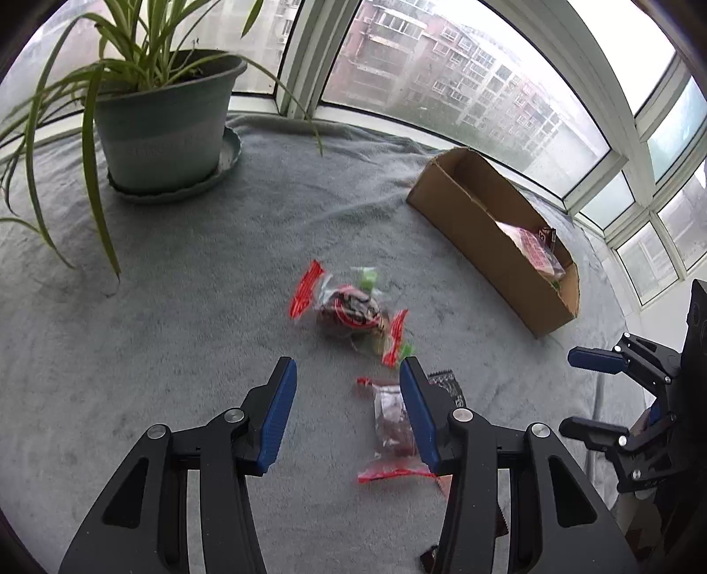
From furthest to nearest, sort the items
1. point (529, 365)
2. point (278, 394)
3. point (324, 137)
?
point (324, 137), point (529, 365), point (278, 394)

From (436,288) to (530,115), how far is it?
0.50m

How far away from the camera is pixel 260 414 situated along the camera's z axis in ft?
0.25

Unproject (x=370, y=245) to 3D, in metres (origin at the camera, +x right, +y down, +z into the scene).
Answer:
(0.021, -0.045, 0.250)

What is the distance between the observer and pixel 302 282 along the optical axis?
190 millimetres

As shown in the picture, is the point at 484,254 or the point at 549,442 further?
the point at 484,254

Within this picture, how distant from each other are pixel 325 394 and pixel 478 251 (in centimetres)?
22.5

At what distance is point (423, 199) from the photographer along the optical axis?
29.0 centimetres

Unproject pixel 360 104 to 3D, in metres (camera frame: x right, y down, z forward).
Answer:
(0.020, -0.299, 0.354)

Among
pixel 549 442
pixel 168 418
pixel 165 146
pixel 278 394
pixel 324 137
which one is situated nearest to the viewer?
pixel 549 442

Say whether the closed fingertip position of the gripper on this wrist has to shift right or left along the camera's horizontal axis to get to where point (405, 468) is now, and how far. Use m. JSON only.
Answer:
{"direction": "right", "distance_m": 0.036}

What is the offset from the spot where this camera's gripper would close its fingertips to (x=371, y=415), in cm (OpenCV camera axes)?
(1.6, 4.9, 4.4)

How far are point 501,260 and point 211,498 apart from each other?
0.31 m

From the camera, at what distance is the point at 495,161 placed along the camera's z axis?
0.50m

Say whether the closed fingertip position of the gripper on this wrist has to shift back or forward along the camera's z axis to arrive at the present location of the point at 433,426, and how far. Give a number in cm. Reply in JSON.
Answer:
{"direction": "back", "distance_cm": 6.2}

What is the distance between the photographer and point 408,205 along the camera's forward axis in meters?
0.31

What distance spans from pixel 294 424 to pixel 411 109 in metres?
0.47

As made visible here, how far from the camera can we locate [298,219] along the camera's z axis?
0.776 feet

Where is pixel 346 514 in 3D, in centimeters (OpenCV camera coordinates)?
(-0.1, 14.2, 13.3)

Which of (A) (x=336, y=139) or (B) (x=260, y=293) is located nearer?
(B) (x=260, y=293)

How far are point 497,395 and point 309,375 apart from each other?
0.18 meters

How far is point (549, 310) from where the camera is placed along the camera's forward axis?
247 millimetres

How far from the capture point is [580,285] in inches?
17.11

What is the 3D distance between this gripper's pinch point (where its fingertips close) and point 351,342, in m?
0.06

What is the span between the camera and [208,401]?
0.467 ft

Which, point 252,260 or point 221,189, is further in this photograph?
point 221,189

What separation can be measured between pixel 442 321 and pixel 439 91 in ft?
1.27
